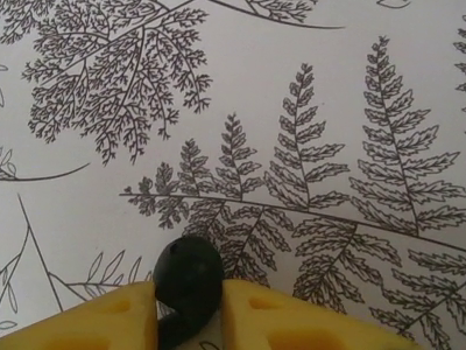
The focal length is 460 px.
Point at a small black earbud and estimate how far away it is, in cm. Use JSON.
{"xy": [189, 273], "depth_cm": 9.4}
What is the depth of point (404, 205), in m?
0.092
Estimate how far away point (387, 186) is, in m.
0.094
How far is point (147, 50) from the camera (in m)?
0.126
